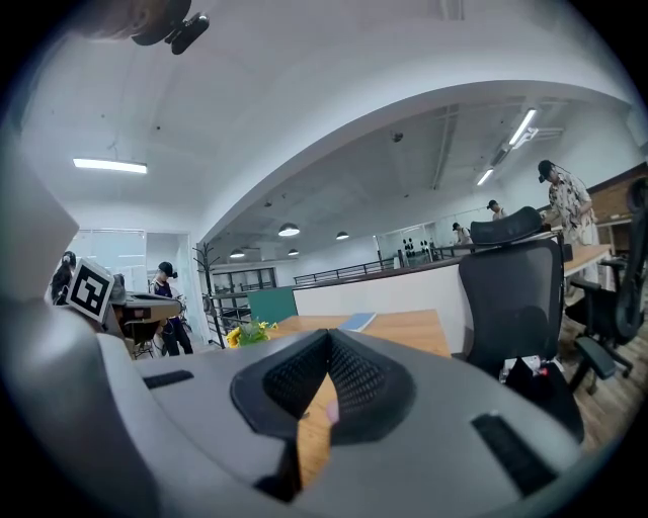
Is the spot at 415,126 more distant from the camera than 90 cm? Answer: yes
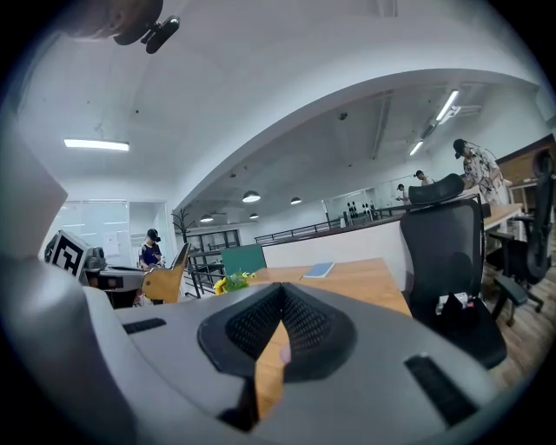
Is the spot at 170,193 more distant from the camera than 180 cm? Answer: yes
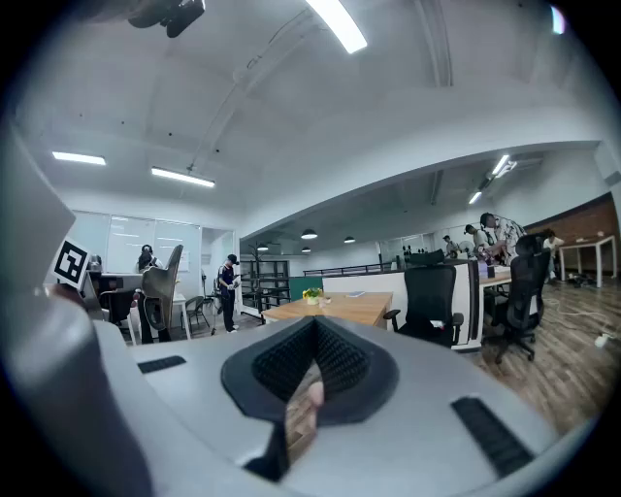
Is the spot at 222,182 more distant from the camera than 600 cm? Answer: no
